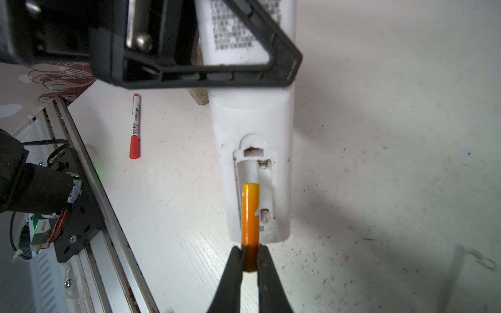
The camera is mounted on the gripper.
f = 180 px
**Question:** What's the planar correction from the current tool axis to the small orange cylindrical battery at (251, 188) in cm? Round it. Answer in JSON. Positive means right and down.
**Answer:** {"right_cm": 0, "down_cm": -3}

**Question:** What lateral correction lines the TCP up with the red-capped marker in cm? Round it. Answer in JSON. Use signs: + is right.
**Answer:** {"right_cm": -19}

**Question:** How far forward along the gripper's pointing direction does the red-capped marker sit relative to the gripper's fingertips in cm? Round it. Answer in JSON.
**Answer:** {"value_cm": 22}

